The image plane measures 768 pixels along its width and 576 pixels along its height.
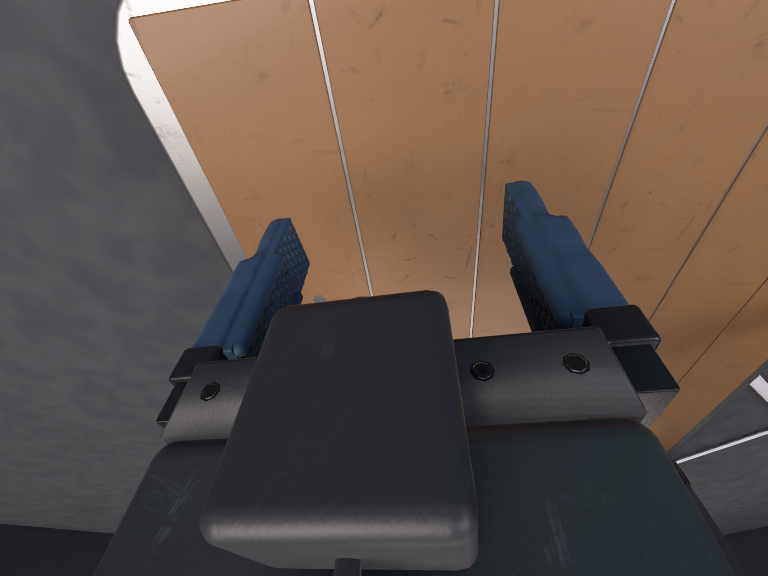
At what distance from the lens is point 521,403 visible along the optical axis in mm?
61

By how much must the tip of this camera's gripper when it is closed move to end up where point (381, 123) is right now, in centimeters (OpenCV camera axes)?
(-0.8, -6.9, 4.2)

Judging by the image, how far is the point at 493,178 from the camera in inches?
8.84

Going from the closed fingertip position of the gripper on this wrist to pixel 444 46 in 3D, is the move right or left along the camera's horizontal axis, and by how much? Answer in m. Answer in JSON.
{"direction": "right", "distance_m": 0.025}

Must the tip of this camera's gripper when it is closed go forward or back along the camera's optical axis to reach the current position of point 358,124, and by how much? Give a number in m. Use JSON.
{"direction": "forward", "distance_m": 0.041}

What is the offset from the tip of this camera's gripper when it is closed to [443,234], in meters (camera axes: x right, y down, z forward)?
(0.039, -0.012, 0.096)

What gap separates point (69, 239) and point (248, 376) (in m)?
0.469

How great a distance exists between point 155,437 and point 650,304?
909mm

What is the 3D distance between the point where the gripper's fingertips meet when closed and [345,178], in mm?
83

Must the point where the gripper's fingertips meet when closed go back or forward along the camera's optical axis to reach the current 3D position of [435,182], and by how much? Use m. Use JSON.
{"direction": "forward", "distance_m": 0.068}

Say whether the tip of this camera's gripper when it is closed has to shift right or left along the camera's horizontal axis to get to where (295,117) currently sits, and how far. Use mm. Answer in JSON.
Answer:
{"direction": "left", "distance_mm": 57}

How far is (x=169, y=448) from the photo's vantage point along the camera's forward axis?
6.8 cm

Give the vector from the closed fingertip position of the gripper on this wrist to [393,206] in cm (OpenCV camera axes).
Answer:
(0.0, -2.9, 7.8)

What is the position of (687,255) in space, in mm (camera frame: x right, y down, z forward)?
(257, -28, 282)

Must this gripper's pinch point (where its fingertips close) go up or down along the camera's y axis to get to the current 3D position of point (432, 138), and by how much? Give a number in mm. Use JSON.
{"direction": "up", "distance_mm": 63}

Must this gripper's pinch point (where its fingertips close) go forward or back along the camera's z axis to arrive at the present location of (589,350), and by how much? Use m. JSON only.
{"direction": "back", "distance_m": 0.089}

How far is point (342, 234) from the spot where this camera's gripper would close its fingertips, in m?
0.099

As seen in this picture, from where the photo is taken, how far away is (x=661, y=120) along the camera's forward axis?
0.206 meters

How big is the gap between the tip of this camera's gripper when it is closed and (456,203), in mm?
97

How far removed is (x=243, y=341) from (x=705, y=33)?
27.3 centimetres
